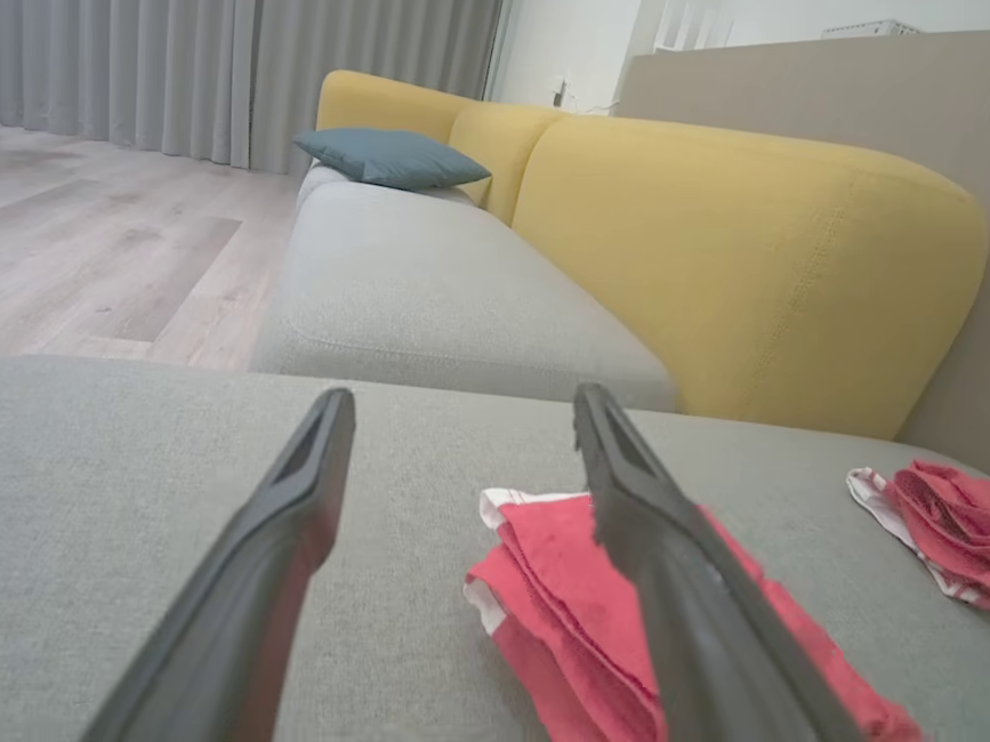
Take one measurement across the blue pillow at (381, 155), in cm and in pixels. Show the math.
Actual size ~ 64.7 cm
Endpoints: (294, 141), (489, 174)
Apparent size = sqrt((489 - 294)**2 + (174 - 141)**2) = 198 px
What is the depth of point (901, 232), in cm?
64.5
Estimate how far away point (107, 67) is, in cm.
314.8
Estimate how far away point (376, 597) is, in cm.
26.8
